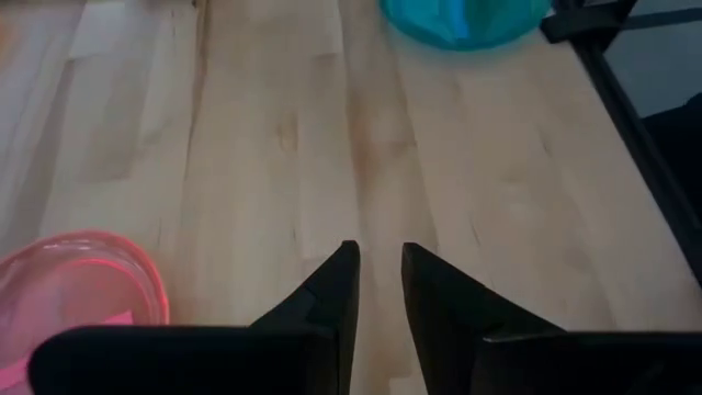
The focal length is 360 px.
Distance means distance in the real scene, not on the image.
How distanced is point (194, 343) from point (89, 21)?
492 millimetres

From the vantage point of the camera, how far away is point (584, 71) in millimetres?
299

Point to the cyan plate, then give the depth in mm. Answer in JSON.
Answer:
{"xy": [466, 22], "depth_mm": 331}

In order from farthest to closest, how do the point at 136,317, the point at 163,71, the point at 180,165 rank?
the point at 163,71 → the point at 180,165 → the point at 136,317

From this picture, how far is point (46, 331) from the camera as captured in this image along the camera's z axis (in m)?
0.234

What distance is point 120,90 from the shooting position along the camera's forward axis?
0.332 m

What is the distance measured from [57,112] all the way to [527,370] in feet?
1.383

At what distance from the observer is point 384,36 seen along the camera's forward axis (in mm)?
337

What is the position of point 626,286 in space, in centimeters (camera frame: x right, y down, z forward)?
(17.0, 5.3, 21.9)

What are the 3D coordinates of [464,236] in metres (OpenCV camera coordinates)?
(0.076, 0.024, 0.242)

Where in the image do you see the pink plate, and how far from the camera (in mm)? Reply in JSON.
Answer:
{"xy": [77, 288], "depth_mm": 245}

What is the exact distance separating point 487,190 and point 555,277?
7.2cm

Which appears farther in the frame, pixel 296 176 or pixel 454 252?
pixel 296 176

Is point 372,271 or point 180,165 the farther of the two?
point 180,165

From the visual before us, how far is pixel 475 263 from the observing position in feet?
0.763

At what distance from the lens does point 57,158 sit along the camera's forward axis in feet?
0.987

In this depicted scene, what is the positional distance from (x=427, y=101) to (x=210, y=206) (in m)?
0.194

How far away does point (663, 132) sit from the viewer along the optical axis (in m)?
0.266

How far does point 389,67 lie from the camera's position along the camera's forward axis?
1.042 feet
